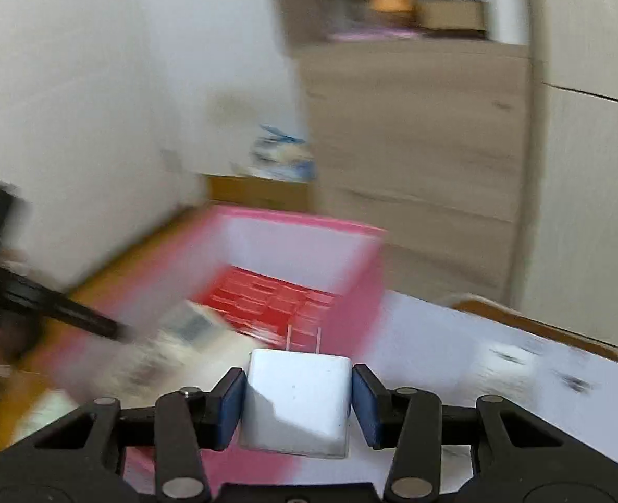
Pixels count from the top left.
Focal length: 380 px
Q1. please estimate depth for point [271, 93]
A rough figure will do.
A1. 124 centimeters

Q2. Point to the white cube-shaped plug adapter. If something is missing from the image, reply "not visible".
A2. [297, 404]

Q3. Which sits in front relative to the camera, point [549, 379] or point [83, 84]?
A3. point [549, 379]

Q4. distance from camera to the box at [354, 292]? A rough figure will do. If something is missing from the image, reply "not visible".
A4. 35 centimeters

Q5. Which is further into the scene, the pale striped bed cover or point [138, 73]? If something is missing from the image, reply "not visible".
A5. not visible

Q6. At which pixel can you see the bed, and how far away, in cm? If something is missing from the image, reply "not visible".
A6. not visible

